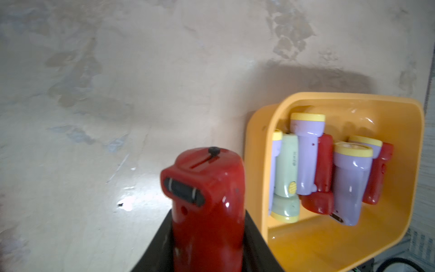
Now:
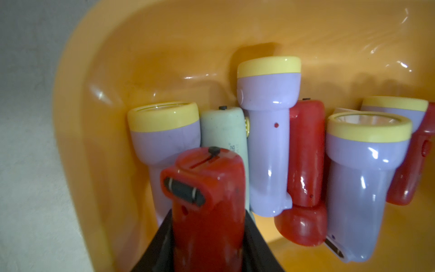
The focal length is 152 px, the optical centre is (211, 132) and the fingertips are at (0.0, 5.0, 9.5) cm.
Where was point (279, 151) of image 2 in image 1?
[312, 159]
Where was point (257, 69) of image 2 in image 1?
[305, 118]
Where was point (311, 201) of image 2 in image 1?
[325, 188]
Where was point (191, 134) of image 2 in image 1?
[278, 144]
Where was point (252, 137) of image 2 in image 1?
[301, 149]
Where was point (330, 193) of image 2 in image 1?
[335, 185]
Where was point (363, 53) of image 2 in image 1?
[348, 111]
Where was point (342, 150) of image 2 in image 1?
[341, 160]
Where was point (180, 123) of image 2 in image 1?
[275, 139]
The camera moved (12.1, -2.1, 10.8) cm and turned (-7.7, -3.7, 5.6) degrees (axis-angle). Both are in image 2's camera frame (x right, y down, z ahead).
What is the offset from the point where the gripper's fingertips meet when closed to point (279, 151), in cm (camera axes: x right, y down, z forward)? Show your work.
Match in image 1: (312, 159)
Lens distortion: small
With the camera's turn undone = (312, 159) rotated by (7.7, 3.7, -5.6) degrees = (327, 128)
Shift in x = 327 - 279 = 48 px
Pixels from centre = 327 - 211 = 116 px
Depth = (focal length * move right - pixels from centre * move ahead) / shift = (152 * 12.1 - 116 * 10.8) / 48 = (1839.2 - 1252.8) / 48 = 586.4 / 48 = 12.2 cm
Right of the camera = (x - centre x) * depth / focal length = (279 - 211) * 12.2 / 152 = 5.5 cm
Down from the camera = (y - centre y) * depth / focal length = (151 - 132) * 12.2 / 152 = 1.5 cm
From the fingertips = (right, down, depth) - fingertips = (5.5, 1.5, 12.2) - (0.0, 5.0, 9.5) = (5.5, -3.5, 2.7) cm
Is that point where the fingertips would close? no
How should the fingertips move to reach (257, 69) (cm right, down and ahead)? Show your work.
Match in image 1: (305, 118)
Lens distortion: small
With the camera's turn undone = (305, 118) rotated by (7.7, 3.7, -5.6) degrees = (319, 86)
Shift in x = 319 - 257 = 62 px
Pixels from centre = 319 - 211 = 108 px
Depth = (focal length * move right - pixels from centre * move ahead) / shift = (152 * 12.1 - 108 * 10.8) / 62 = (1839.2 - 1166.4) / 62 = 672.8 / 62 = 10.9 cm
Right of the camera: about 3.3 cm
Down from the camera: about -4.1 cm
From the fingertips = (right, down, depth) - fingertips = (3.3, -4.1, 10.9) - (0.0, 5.0, 9.5) = (3.3, -9.1, 1.4) cm
Is that point where the fingertips would close? no
